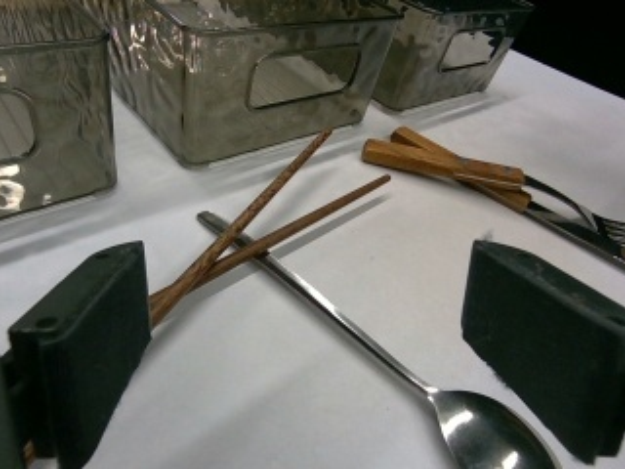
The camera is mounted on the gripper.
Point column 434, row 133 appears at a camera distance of 0.339 meters.
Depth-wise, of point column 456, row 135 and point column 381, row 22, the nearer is point column 381, row 22.
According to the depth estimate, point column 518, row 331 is 0.081 meters from the camera.
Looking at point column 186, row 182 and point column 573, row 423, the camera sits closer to point column 573, row 423.
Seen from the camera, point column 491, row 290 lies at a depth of 0.087 meters.
